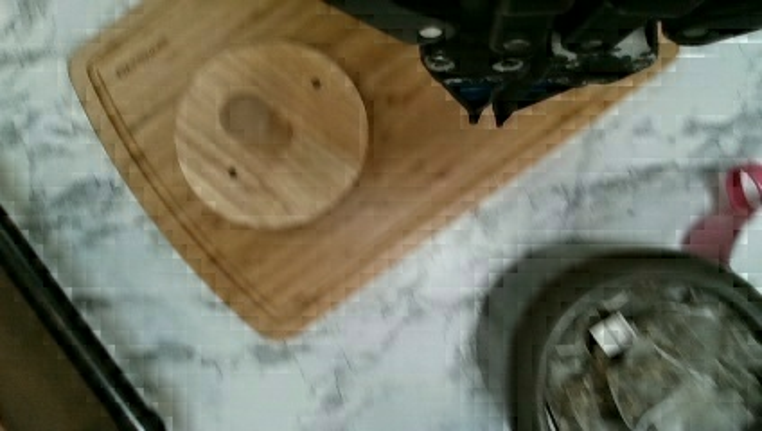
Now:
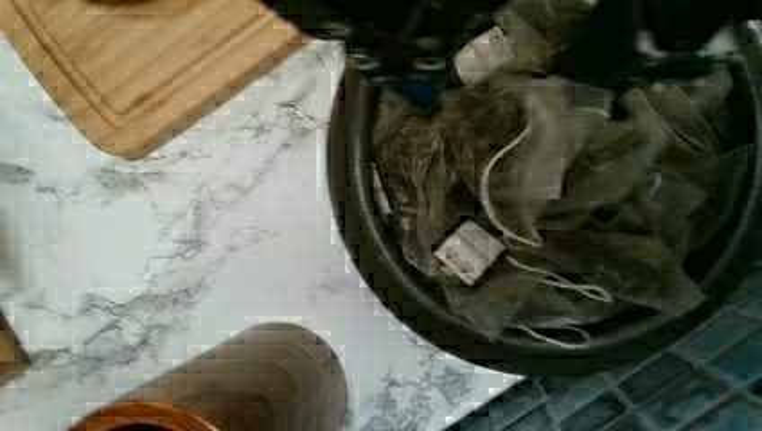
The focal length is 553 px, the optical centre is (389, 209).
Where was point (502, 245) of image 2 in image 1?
out of view
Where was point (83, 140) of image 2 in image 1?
[243, 327]
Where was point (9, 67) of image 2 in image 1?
[171, 265]
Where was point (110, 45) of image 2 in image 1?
[268, 256]
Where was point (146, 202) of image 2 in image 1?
[293, 371]
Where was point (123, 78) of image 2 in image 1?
[279, 281]
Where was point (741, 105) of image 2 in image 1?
out of view
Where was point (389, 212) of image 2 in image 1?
out of view
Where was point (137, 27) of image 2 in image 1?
[289, 242]
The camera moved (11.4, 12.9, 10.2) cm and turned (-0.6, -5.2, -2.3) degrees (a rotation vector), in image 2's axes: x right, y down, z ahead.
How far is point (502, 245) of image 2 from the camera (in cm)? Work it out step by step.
Same point in image 1: out of view, so can't triangulate
Estimated depth ≈ 17.6 cm
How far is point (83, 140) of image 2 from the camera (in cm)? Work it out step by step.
Same point in image 1: (243, 327)
Lens distortion: small
Without the rotation = (243, 327) rotated by (0.6, 5.2, 2.3) degrees = (291, 314)
Shift in x = 291 - 83 = 208 px
Pixels from centre = 291 - 389 = -98 px
Depth = (focal length · move right - pixels from centre · move ahead) / shift = (553 · 11.4 - (-98) · 10.2) / 208 = (6304.2 - (-999.6)) / 208 = 7303.8 / 208 = 35.1 cm
